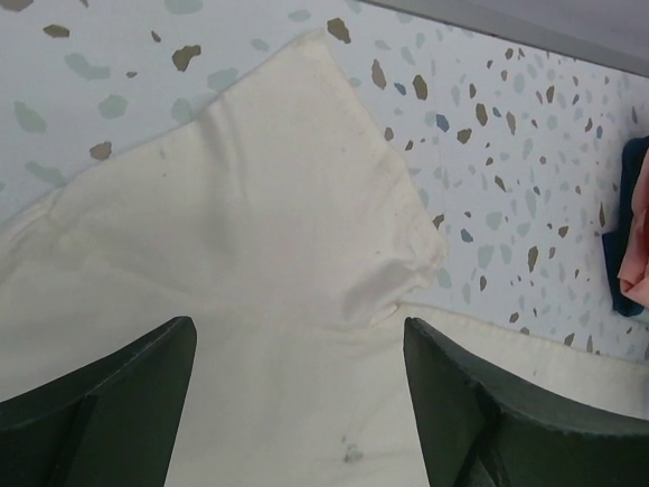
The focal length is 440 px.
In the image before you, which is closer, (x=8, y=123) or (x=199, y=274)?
(x=8, y=123)

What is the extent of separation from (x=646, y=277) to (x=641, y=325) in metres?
0.109

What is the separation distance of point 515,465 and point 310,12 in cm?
28.6

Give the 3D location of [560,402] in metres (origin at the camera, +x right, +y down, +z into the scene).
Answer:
(0.043, 0.029, 0.079)

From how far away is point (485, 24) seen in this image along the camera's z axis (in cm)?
38.7

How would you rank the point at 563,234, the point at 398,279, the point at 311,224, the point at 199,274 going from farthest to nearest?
the point at 563,234 → the point at 398,279 → the point at 311,224 → the point at 199,274

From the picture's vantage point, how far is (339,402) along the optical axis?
27.9 cm

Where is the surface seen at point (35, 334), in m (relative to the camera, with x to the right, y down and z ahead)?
(-0.132, 0.041, 0.194)

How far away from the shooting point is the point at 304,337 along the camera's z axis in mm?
268

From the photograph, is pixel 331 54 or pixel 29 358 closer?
pixel 29 358

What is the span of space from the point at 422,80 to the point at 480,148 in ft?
0.258

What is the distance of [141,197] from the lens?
0.727 ft

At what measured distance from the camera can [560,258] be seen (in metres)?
0.424

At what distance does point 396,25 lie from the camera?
32.3cm

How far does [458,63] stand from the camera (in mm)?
357

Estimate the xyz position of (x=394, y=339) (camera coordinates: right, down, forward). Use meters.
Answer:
(0.049, 0.068, 0.307)

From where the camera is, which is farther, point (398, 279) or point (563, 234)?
point (563, 234)

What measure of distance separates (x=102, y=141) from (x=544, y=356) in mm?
398

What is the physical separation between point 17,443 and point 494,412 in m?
0.074

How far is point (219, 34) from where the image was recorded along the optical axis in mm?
249

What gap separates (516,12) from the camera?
0.412 metres

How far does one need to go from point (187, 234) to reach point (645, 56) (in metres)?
0.651

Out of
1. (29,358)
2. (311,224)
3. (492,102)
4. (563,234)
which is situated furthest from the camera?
(563,234)
